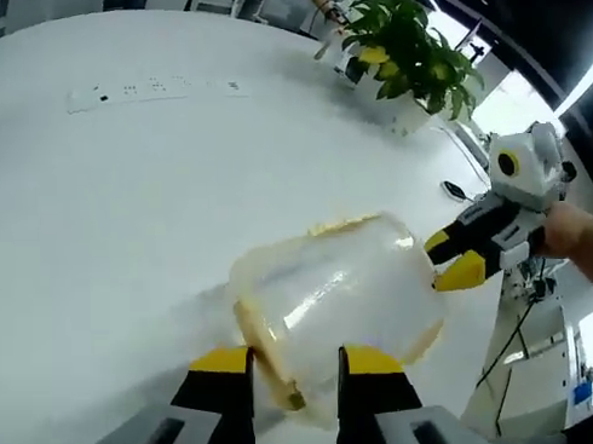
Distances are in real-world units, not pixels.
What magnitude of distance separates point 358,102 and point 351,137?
20.6 centimetres

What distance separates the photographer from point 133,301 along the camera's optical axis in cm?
14.9

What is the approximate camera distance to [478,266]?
16.3 cm

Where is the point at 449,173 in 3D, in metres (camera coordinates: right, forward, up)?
(0.471, 0.682, 0.153)

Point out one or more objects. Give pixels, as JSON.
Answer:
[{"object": "white table", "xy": [75, 246]}]

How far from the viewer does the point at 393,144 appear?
548 millimetres

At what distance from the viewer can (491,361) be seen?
1.63 meters

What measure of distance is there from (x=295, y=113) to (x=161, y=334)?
14.93 inches

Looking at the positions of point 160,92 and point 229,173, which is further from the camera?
point 160,92

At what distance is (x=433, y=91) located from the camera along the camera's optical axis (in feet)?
1.51

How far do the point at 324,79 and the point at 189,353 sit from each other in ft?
2.21

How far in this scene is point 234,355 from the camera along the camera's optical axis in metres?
0.10

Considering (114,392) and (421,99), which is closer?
(114,392)

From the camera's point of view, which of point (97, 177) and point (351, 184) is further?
point (351, 184)

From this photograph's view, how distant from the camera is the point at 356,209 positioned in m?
0.33

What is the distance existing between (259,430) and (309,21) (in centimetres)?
153.2

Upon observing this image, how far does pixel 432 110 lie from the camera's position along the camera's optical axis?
1.696 ft

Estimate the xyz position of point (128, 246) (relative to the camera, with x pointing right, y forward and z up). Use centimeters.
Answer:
(-13.1, 16.9, -1.8)
